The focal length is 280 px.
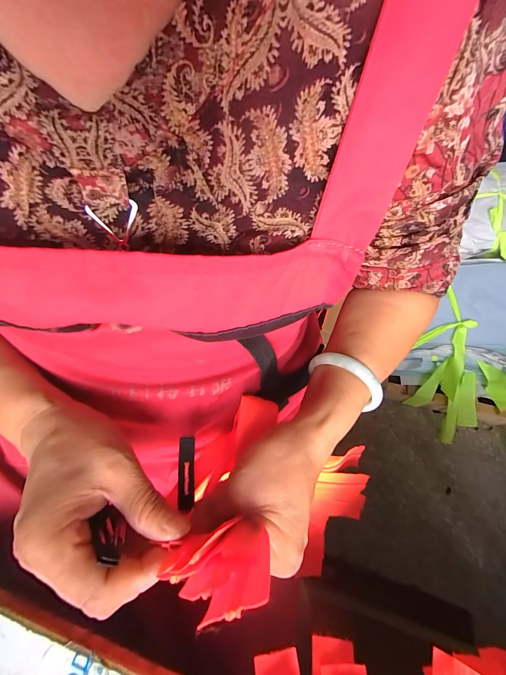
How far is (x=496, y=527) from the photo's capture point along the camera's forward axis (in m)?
0.864

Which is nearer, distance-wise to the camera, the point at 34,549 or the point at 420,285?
the point at 34,549

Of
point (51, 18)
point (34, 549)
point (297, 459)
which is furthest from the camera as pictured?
point (297, 459)

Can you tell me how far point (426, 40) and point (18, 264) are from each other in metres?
0.195

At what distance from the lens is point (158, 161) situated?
5.53 inches

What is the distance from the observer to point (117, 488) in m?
0.172

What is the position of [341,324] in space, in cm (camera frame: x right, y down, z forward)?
(9.2, -1.3, 29.0)

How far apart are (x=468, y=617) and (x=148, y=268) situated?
1154 mm

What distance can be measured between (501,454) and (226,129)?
50.73 inches

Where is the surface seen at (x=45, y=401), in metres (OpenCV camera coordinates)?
(-0.146, 0.045, 0.198)

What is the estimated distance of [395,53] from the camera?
0.117 m

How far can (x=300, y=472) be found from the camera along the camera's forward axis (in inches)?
7.32

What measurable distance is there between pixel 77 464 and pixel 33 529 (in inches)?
1.32

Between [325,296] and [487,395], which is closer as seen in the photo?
[325,296]

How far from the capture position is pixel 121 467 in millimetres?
176

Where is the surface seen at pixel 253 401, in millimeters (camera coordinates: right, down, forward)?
(1, 57, 253)

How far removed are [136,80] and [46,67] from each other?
0.038 m

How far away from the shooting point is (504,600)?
2.492 ft

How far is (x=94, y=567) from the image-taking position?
0.143 metres

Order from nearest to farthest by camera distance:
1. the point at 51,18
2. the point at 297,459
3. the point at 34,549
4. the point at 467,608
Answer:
the point at 51,18, the point at 34,549, the point at 297,459, the point at 467,608

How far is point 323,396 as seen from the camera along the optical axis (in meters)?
0.230

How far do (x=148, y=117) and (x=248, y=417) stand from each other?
20.9 centimetres

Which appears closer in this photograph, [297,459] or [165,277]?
[165,277]
